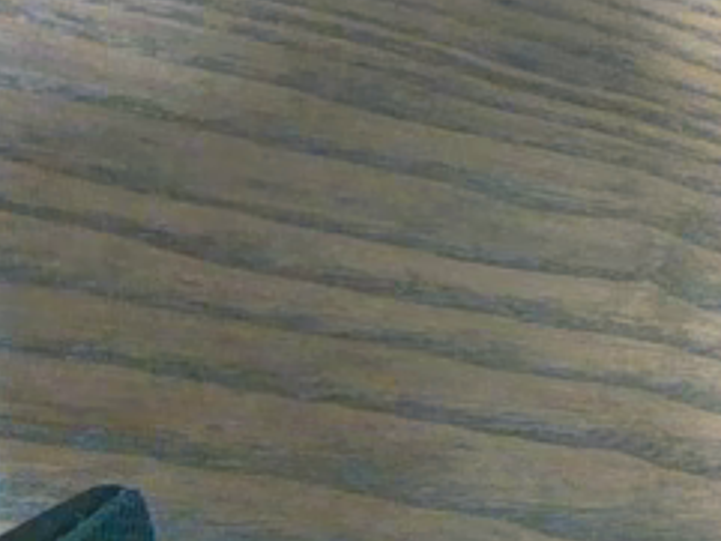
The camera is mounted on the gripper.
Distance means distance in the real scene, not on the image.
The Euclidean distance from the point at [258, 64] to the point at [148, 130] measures 0.8in.
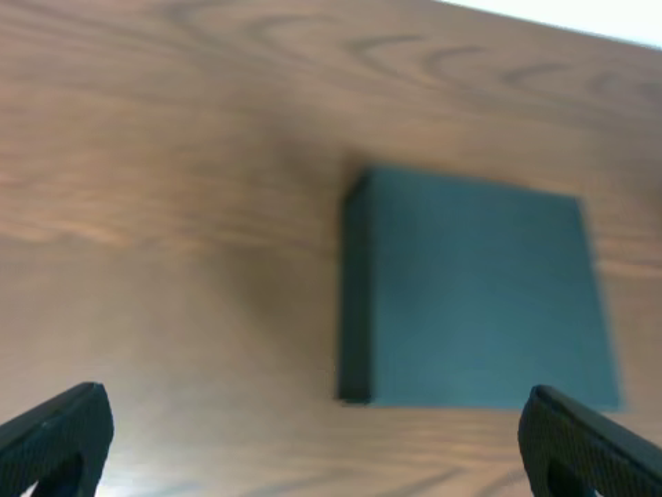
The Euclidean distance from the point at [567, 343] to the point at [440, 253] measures 4.7in.
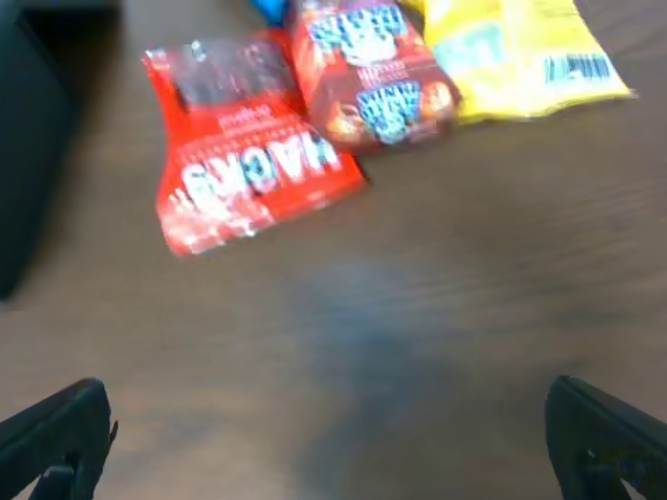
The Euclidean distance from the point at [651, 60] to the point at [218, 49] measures 10.9in.
